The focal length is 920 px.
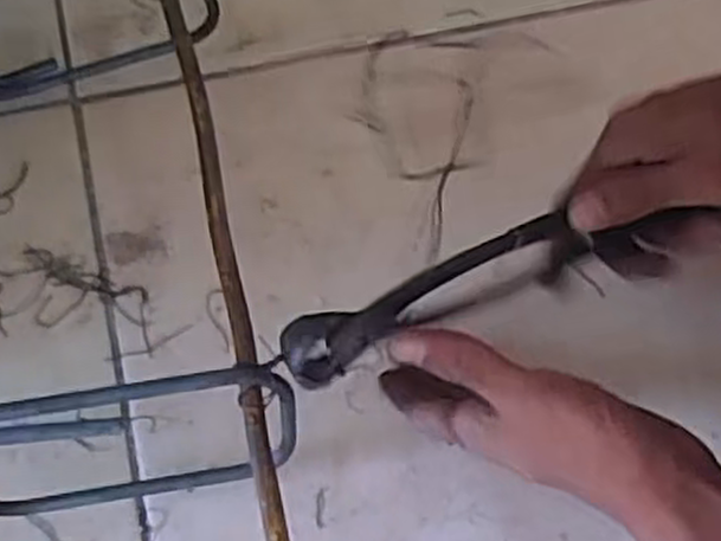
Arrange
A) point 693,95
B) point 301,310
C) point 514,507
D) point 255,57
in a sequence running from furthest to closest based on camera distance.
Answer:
1. point 255,57
2. point 301,310
3. point 514,507
4. point 693,95

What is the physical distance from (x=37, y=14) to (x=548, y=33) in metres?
0.297

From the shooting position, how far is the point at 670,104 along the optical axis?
386mm

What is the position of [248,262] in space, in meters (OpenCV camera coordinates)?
(-0.059, -0.004, 0.486)

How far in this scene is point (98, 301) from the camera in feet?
1.547

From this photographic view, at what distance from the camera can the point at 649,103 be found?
1.276 ft

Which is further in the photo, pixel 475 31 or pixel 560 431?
pixel 475 31

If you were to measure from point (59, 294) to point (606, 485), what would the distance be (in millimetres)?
287

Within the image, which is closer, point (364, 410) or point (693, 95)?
point (693, 95)

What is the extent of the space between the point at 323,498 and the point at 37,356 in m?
0.158

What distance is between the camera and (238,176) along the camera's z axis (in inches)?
19.88

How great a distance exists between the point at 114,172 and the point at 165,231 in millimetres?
48

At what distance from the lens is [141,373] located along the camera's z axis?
0.460 meters

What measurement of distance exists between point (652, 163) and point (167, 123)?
27.0 cm

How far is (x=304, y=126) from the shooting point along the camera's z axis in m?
0.521

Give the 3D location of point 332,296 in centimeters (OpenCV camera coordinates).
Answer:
(-1.5, 1.4, 48.2)

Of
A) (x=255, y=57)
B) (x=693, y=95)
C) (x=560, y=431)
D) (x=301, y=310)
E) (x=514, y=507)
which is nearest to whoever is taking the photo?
(x=560, y=431)

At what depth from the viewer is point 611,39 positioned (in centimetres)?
55.6

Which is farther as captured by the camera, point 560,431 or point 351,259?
point 351,259

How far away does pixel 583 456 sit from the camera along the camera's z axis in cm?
33.6

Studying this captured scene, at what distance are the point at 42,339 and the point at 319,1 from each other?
0.838ft

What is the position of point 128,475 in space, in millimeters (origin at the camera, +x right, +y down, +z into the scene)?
(-110, 98, 440)

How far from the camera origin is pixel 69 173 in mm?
500
